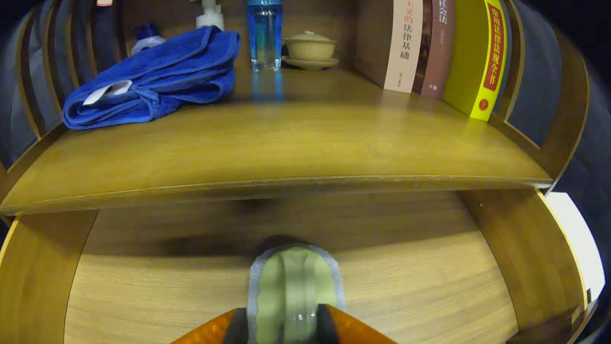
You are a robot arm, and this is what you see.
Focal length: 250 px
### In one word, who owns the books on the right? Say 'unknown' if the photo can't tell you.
Unknown

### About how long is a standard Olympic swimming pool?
50 metres

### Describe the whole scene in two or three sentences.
A wooden shelf unit is seen from a gripper's camera, with a blue towel, some bottles, a small lidded cup and a few books on the upper shelf. Below it, a pale green object with a grey edge is between the gripper's orange and black fingers, in front of a light wooden surface.

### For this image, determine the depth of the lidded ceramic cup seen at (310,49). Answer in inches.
Around 12 inches

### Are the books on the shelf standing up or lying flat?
Standing up

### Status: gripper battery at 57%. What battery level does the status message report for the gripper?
The gripper's battery is at 57%.

